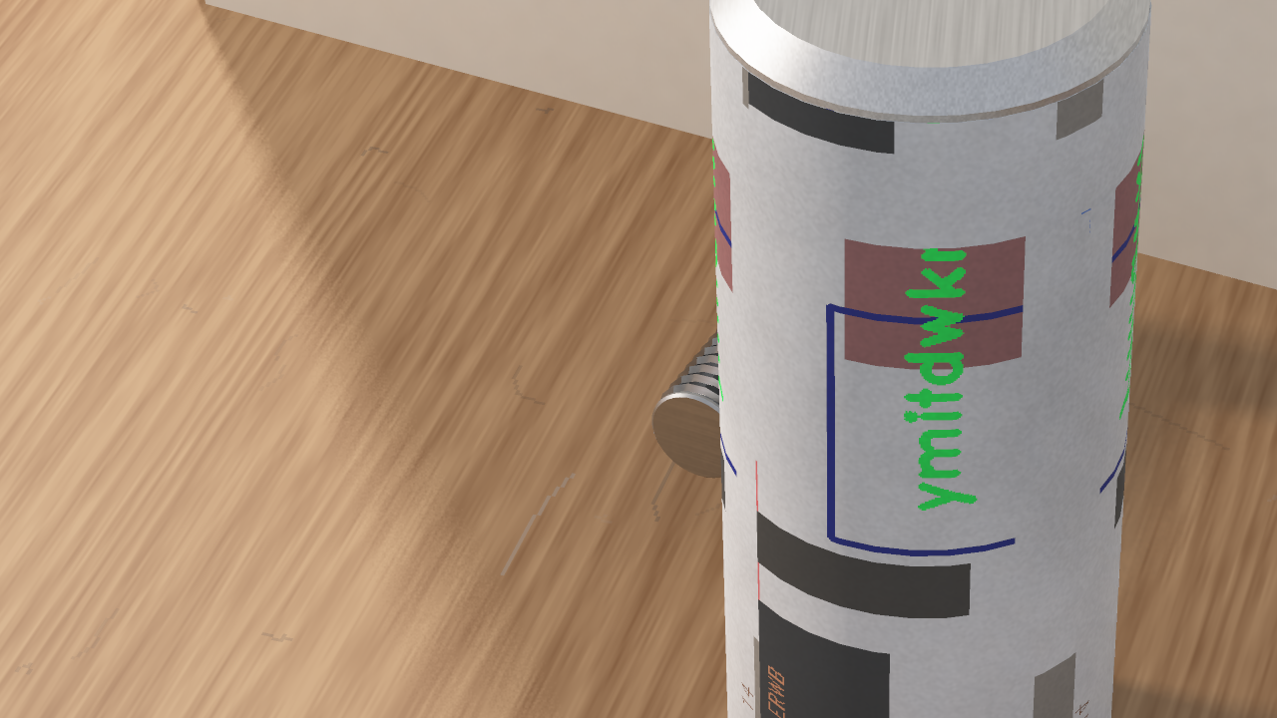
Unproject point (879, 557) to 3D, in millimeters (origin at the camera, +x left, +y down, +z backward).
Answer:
(-30, 25, -488)

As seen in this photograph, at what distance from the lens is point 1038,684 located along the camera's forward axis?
0.506 m

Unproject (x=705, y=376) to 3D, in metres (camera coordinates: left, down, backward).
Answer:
(-0.010, 0.003, -0.576)

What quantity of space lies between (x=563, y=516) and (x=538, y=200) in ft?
0.273

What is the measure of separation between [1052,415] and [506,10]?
223 mm

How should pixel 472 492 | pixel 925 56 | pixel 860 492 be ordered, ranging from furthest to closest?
pixel 472 492, pixel 860 492, pixel 925 56

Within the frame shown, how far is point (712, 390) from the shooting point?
0.574m

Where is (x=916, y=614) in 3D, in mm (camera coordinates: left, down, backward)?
(-35, 33, -493)

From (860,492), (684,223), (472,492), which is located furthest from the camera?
(684,223)

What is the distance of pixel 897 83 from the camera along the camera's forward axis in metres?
0.447

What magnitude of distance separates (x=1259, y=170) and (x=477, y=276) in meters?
0.129

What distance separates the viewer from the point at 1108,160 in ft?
1.514

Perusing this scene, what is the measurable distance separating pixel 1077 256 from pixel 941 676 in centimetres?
6.4

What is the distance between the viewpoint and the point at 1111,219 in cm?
46.8

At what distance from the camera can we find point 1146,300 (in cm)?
63.1

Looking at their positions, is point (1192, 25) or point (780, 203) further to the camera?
point (1192, 25)

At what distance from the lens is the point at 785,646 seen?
1.663 feet

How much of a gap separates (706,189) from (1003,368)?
7.66 inches

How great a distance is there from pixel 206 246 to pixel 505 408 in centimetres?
6.9

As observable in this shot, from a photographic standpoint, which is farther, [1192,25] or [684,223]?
[684,223]

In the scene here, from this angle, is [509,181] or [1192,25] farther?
[509,181]

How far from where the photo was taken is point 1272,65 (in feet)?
1.993

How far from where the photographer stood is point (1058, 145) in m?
0.453
